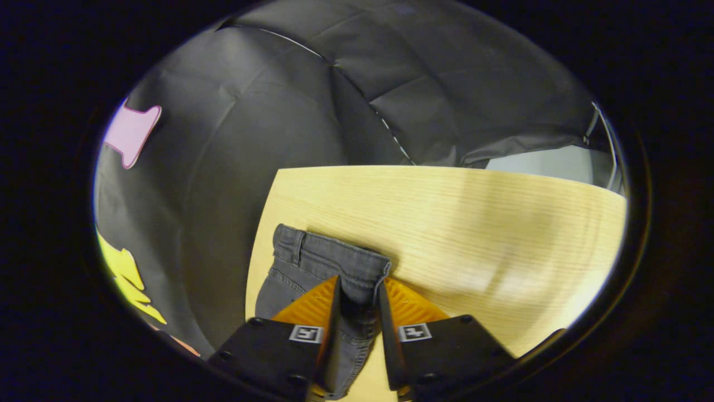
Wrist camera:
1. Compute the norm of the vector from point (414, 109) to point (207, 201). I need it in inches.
approx. 28.8 inches
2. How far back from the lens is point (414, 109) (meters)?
approx. 0.558 meters
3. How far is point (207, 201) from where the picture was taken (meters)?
approx. 0.307 meters
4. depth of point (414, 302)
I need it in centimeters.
approx. 9.1 centimeters
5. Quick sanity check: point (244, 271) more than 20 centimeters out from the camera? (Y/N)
Y
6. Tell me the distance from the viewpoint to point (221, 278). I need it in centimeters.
approx. 34.1 centimeters
